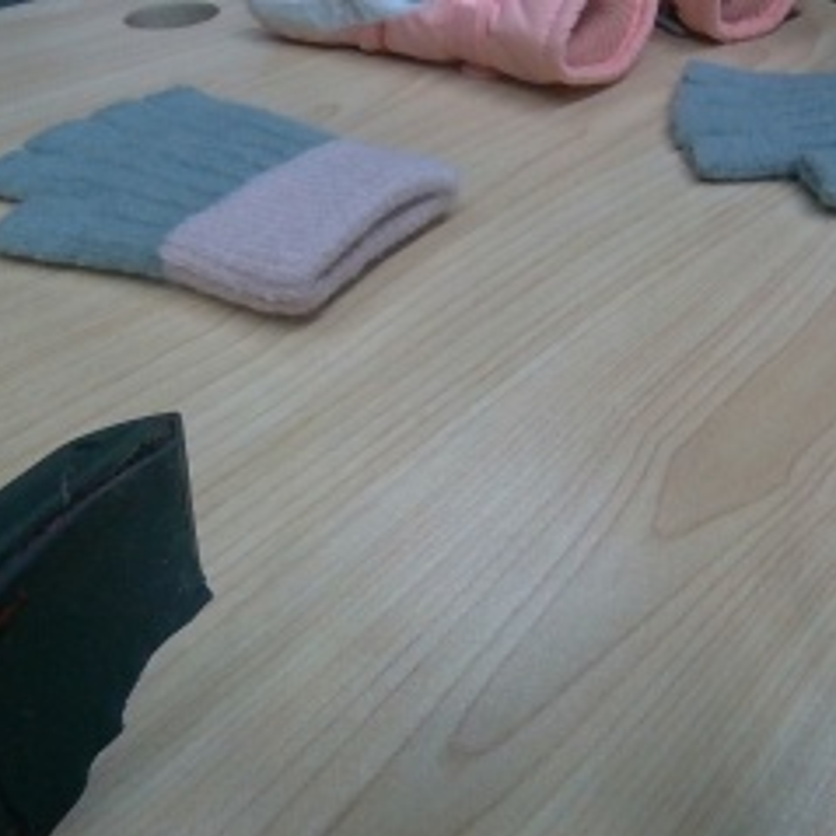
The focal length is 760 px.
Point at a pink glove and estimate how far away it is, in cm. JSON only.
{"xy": [554, 43], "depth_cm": 29.2}
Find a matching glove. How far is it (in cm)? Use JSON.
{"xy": [187, 190], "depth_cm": 24.1}
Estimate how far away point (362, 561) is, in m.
0.150
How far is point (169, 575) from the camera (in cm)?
8.2
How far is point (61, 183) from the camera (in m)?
0.251
